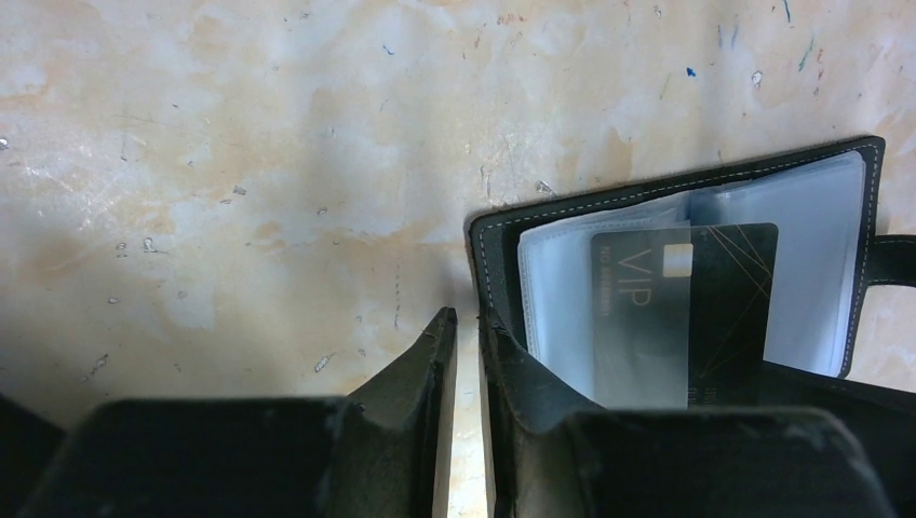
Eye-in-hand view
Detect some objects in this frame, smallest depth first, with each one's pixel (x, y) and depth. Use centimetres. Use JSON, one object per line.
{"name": "black card holder", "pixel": [494, 239], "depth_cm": 14.6}
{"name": "black VIP card", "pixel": [679, 314], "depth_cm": 14.7}

